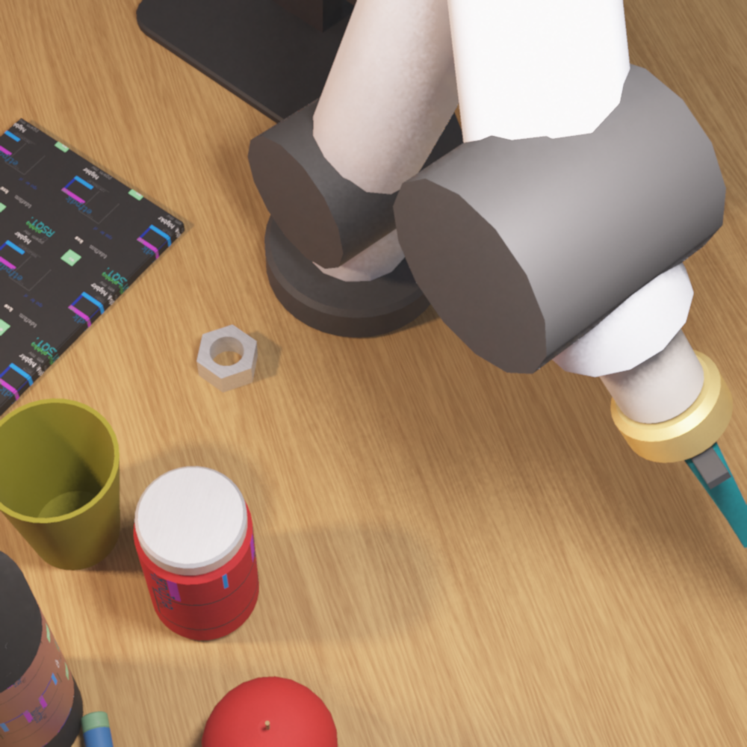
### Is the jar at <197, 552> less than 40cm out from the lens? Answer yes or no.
no

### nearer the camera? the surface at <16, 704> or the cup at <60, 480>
Looking at the surface at <16, 704> and the cup at <60, 480>, what sits nearer the lens is the surface at <16, 704>.

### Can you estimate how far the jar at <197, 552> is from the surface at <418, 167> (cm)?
Measured point to point, the surface at <418, 167> and the jar at <197, 552> are 28.0cm apart.

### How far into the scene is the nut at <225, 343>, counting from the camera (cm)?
As far as I can tell, the nut at <225, 343> is 102.5cm from the camera.

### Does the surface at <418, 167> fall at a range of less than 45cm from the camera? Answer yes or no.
no

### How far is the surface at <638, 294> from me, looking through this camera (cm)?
The range from the camera to the surface at <638, 294> is 64.6cm.

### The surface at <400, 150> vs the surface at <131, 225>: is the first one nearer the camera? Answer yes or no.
yes

